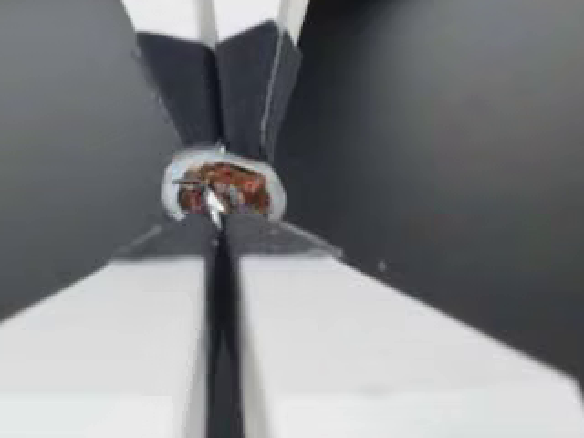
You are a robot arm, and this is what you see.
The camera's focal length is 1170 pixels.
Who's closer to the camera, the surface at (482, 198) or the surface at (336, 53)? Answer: the surface at (482, 198)
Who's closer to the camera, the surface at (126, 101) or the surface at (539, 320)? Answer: the surface at (539, 320)
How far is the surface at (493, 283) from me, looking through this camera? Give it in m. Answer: Roughly 0.420 metres from the viewpoint.
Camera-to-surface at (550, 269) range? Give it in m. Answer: Roughly 0.423 metres from the viewpoint.
